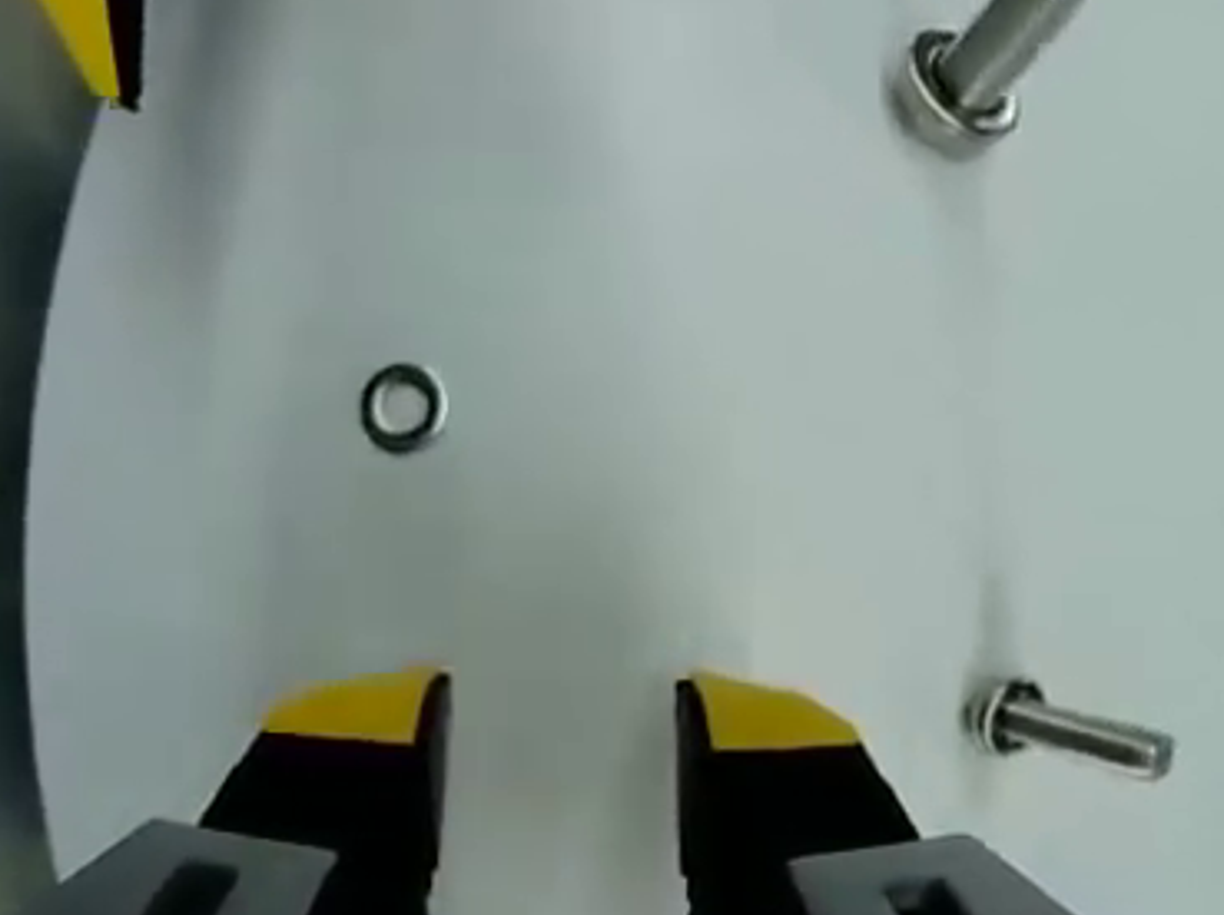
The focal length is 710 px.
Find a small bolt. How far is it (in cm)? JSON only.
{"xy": [1066, 731], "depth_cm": 10.1}
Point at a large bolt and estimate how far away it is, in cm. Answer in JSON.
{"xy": [990, 48], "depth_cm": 12.9}
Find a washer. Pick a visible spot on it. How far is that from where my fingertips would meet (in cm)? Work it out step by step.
Where the fingertips would meet: at (553, 698), depth: about 12.5 cm
Washer: at (403, 409), depth: about 15.0 cm
Forward = object depth - fingertip depth = 15.0 - 12.5 = 2.5 cm
Right of the fingertips: about -3.2 cm
Down from the fingertips: about -5.5 cm
Distance = sqrt(forward^2 + right^2 + down^2) = sqrt(2.5^2 + (-3.2)^2 + (-5.5)^2) = 6.8 cm
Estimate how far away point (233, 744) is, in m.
0.133
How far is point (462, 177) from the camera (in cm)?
16.3
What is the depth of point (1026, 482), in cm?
14.4
